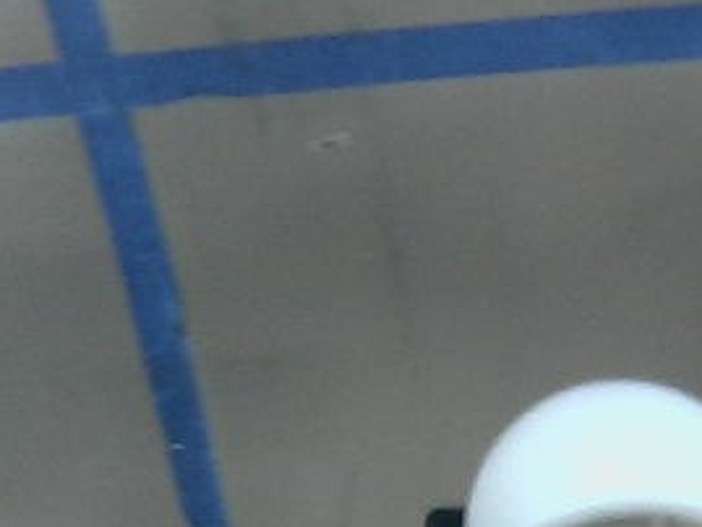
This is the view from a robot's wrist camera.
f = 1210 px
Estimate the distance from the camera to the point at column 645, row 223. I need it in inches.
8.8

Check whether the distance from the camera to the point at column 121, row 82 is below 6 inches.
nope

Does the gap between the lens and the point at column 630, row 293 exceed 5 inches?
yep

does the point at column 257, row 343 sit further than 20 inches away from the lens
nope

